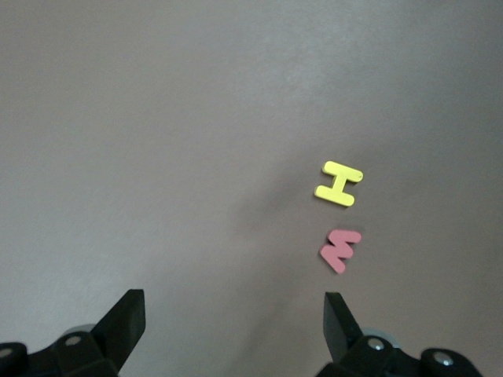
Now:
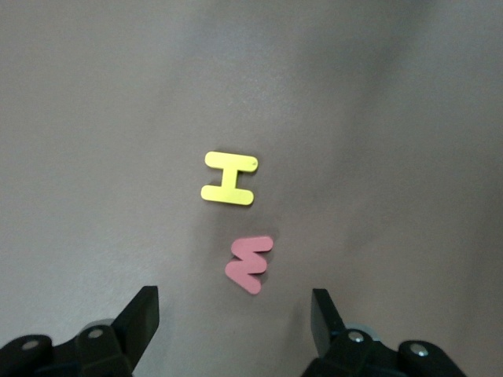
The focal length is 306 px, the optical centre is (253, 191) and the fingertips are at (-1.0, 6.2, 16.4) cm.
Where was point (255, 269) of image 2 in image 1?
[344, 254]
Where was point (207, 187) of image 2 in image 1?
[321, 187]
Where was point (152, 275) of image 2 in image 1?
[255, 252]
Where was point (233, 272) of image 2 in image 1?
[327, 254]
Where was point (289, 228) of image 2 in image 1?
[375, 228]
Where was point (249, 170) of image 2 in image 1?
[355, 181]
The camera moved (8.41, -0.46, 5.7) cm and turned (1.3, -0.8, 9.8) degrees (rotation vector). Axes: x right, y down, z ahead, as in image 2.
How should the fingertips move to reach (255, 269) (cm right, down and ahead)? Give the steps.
Same point in image 1: (344, 254)
Lens distortion: small
With the camera's turn undone = (344, 254) rotated by (-1.3, 0.8, -9.8) degrees = (359, 245)
Shift in x = 359 - 255 = 104 px
Pixels from centre = 359 - 253 = 106 px
Depth = (focal length * move right - pixels from centre * move ahead) / shift = (306 * 8.41 - 106 * 5.7) / 104 = (2573.46 - 604.2) / 104 = 1969.26 / 104 = 18.9 cm
Right of the camera = (x - centre x) * depth / focal length = (255 - 253) * 18.9 / 306 = 0.1 cm
Down from the camera = (y - centre y) * depth / focal length = (269 - 191) * 18.9 / 306 = 4.8 cm
From the fingertips = (right, down, depth) - fingertips = (0.1, 4.8, 18.9) - (-1.0, 6.2, 16.4) = (1.1, -1.4, 2.5) cm
Between the fingers? no
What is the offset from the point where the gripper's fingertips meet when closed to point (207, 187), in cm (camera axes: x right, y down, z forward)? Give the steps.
Same point in image 1: (321, 187)
Lens distortion: small
With the camera's turn undone = (321, 187) rotated by (-1.3, 0.8, -9.8) degrees = (324, 182)
Shift in x = 324 - 207 = 117 px
Pixels from centre = 324 - 253 = 71 px
Depth = (focal length * move right - pixels from centre * move ahead) / shift = (306 * 8.41 - 71 * 5.7) / 117 = (2573.46 - 404.7) / 117 = 2168.76 / 117 = 18.5 cm
Right of the camera = (x - centre x) * depth / focal length = (207 - 253) * 18.5 / 306 = -2.8 cm
Down from the camera = (y - centre y) * depth / focal length = (187 - 191) * 18.5 / 306 = -0.2 cm
From the fingertips = (right, down, depth) - fingertips = (-2.8, -0.2, 18.5) - (-1.0, 6.2, 16.4) = (-1.8, -6.4, 2.1) cm
Between the fingers? no
